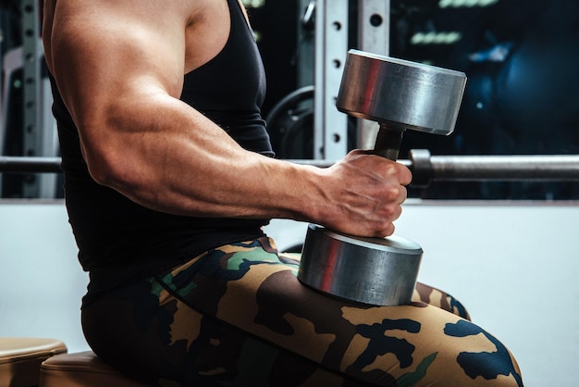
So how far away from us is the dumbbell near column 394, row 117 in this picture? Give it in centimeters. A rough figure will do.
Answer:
About 116 centimeters.
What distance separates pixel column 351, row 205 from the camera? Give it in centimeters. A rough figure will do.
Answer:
117 centimeters or so.
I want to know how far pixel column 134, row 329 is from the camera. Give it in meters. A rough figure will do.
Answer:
Close to 1.19 meters.
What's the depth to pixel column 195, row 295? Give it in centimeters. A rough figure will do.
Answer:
Around 116 centimeters.
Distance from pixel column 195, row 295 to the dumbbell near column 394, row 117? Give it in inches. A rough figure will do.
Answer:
Estimated: 12 inches.
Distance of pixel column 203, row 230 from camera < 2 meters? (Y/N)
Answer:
Y.
